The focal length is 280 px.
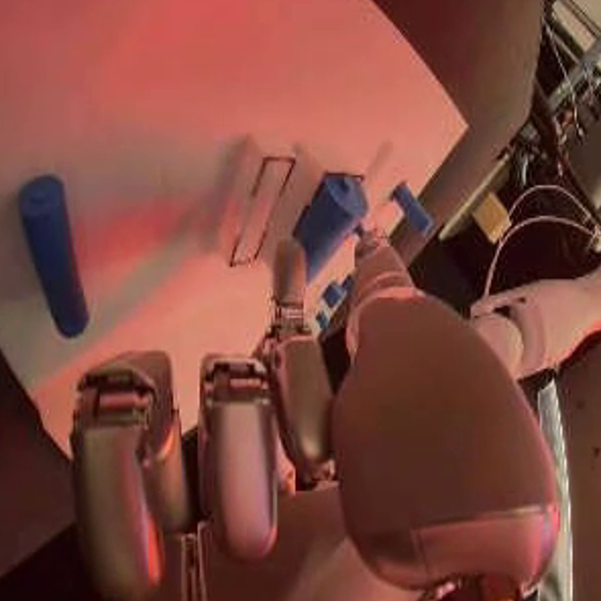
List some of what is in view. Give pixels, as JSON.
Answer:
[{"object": "blue cylinder", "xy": [53, 251]}]

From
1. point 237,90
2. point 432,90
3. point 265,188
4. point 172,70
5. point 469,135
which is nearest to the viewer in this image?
point 172,70

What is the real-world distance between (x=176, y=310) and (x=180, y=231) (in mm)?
51

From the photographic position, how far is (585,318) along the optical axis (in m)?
0.270

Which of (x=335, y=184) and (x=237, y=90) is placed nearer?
(x=237, y=90)

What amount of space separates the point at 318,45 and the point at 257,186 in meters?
0.055

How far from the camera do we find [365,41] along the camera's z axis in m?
0.108

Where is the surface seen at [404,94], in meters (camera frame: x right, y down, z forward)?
(0.065, -0.110, 0.154)

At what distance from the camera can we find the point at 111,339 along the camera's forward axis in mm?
130

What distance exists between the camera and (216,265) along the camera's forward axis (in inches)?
6.19

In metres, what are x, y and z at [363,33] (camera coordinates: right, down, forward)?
(0.026, -0.100, 0.104)

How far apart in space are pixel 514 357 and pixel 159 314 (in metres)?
0.380

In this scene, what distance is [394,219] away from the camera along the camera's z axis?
1.039ft

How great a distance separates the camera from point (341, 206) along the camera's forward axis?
0.136 meters

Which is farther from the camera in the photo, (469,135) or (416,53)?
(469,135)

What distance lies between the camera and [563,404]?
172.1 cm

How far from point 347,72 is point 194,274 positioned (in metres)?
0.116

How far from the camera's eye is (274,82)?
0.099m
